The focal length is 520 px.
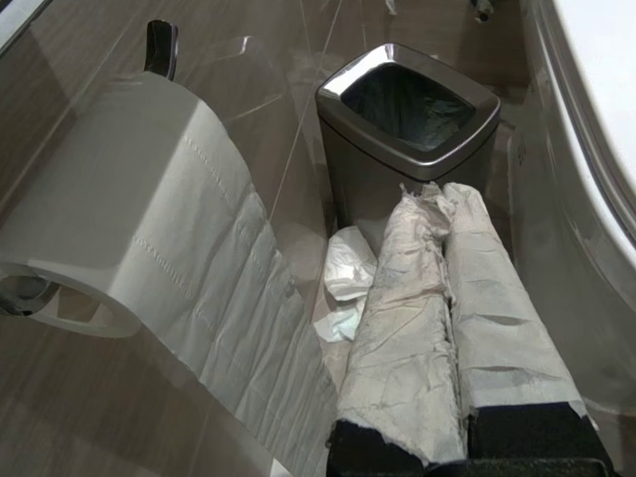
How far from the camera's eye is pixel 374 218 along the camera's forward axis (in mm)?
823

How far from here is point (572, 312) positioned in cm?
53.3

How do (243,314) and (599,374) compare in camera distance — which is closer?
(243,314)

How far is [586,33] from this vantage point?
49.4 cm

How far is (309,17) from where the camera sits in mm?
743

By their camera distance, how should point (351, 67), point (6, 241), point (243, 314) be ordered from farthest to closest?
1. point (351, 67)
2. point (243, 314)
3. point (6, 241)

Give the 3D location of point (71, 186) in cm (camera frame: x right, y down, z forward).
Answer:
(-10.2, -2.2, 23.2)

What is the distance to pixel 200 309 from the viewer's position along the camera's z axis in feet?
0.893

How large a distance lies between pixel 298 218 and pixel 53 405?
477 mm

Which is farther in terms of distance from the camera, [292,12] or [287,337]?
[292,12]

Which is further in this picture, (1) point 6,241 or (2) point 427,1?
(2) point 427,1

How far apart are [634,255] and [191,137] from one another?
1.140 feet

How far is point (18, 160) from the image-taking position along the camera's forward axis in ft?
0.959

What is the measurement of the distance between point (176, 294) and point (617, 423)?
2.270 ft

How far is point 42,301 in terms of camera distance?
221 mm

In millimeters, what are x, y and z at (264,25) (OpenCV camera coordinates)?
(-56, -233, 576)

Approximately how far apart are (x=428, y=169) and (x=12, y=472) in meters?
0.503

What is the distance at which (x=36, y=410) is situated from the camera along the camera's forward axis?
320mm

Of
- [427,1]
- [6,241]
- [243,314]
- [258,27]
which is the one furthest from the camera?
[427,1]

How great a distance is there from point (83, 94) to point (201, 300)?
152mm

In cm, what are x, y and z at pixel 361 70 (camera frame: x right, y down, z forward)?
(6.7, -24.9, 76.2)

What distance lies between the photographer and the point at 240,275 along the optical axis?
310 mm

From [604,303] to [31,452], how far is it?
45.4cm
